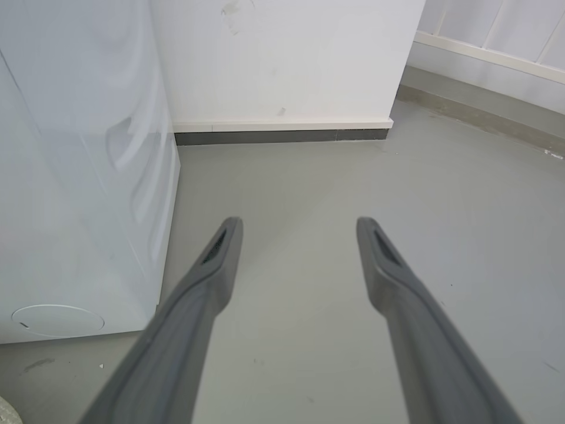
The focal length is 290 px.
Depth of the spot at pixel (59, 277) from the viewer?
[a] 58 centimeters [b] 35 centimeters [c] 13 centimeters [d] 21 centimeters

b

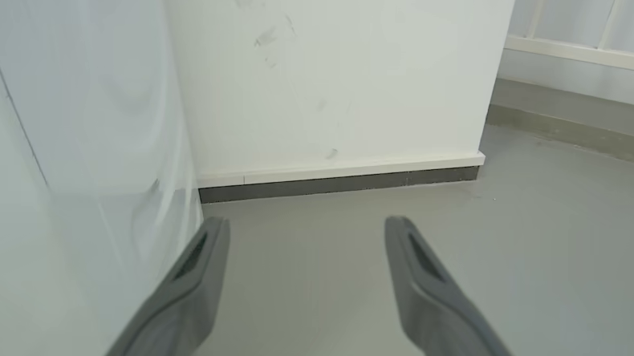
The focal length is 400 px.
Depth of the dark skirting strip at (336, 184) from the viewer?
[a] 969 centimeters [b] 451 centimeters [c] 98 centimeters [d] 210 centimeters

c

